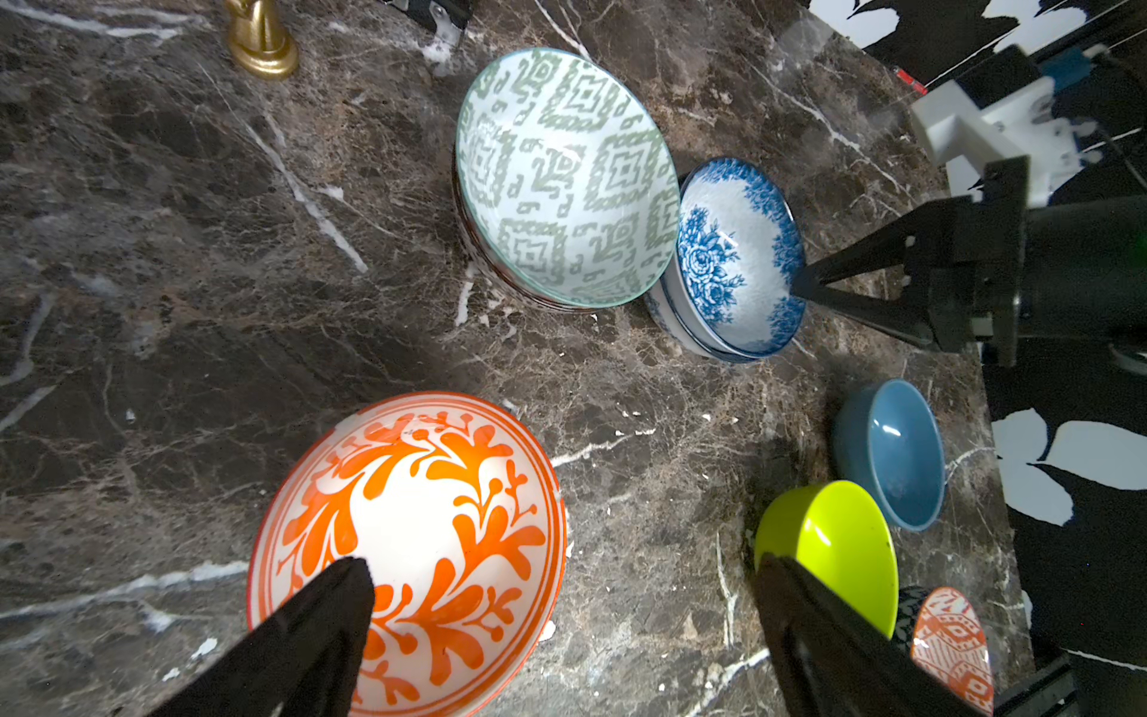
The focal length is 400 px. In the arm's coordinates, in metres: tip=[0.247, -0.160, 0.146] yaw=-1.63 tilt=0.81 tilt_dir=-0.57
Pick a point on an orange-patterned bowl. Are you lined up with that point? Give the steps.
Orange-patterned bowl: pixel (424, 489)
Spot straight below the gripper: (453, 507)
Offset right in the image: about -0.015 m
Offset up in the image: about 0.009 m
Image right, in the arm's axes = (cos(yaw), sin(yaw)) = (cos(-1.63), sin(-1.63)) = (-0.059, -0.998)
Image up, in the arm's axes = (-sin(yaw), cos(yaw)) = (0.998, -0.059)
Move = offset right * image right + offset up * image up = -0.015 * (-0.059, -0.998) + 0.009 * (0.998, -0.059) = (0.010, 0.014) m
New position = tip + move = (0.247, -0.160) + (0.010, 0.014) = (0.257, -0.146) m
Distance to move = sqrt(0.010^2 + 0.014^2) = 0.017 m
Lined up (within 0.02 m)? 0.017 < 0.02, so yes
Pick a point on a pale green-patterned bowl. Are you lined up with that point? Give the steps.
Pale green-patterned bowl: pixel (567, 175)
Spot straight below the gripper: (453, 507)
Offset right in the image: about 0.050 m
Offset up in the image: about 0.171 m
Image right, in the arm's axes = (cos(yaw), sin(yaw)) = (cos(-1.63), sin(-1.63)) = (-0.059, -0.998)
Image up, in the arm's axes = (-sin(yaw), cos(yaw)) = (0.998, -0.059)
Move = offset right * image right + offset up * image up = 0.050 * (-0.059, -0.998) + 0.171 * (0.998, -0.059) = (0.168, -0.060) m
New position = tip + move = (0.247, -0.160) + (0.168, -0.060) = (0.415, -0.220) m
Distance to move = sqrt(0.168^2 + (-0.060)^2) = 0.178 m
Lined up (within 0.02 m)? 0.178 >= 0.02, so no
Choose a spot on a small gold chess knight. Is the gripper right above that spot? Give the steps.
Small gold chess knight: pixel (264, 51)
Spot straight below the gripper: (453, 507)
Offset right in the image: about -0.102 m
Offset up in the image: about 0.201 m
Image right, in the arm's axes = (cos(yaw), sin(yaw)) = (cos(-1.63), sin(-1.63)) = (-0.059, -0.998)
Image up, in the arm's axes = (-sin(yaw), cos(yaw)) = (0.998, -0.059)
Move = offset right * image right + offset up * image up = -0.102 * (-0.059, -0.998) + 0.201 * (0.998, -0.059) = (0.207, 0.090) m
New position = tip + move = (0.247, -0.160) + (0.207, 0.090) = (0.454, -0.070) m
Distance to move = sqrt(0.207^2 + 0.090^2) = 0.226 m
Lined up (within 0.02 m)? 0.226 >= 0.02, so no
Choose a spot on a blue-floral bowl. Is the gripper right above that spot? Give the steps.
Blue-floral bowl: pixel (738, 264)
Spot straight below the gripper: (453, 507)
Offset right in the image: about 0.185 m
Offset up in the image: about 0.144 m
Image right, in the arm's axes = (cos(yaw), sin(yaw)) = (cos(-1.63), sin(-1.63)) = (-0.059, -0.998)
Image up, in the arm's axes = (-sin(yaw), cos(yaw)) = (0.998, -0.059)
Move = offset right * image right + offset up * image up = 0.185 * (-0.059, -0.998) + 0.144 * (0.998, -0.059) = (0.133, -0.193) m
New position = tip + move = (0.247, -0.160) + (0.133, -0.193) = (0.380, -0.353) m
Distance to move = sqrt(0.133^2 + (-0.193)^2) = 0.234 m
Lined up (within 0.02 m)? 0.234 >= 0.02, so no
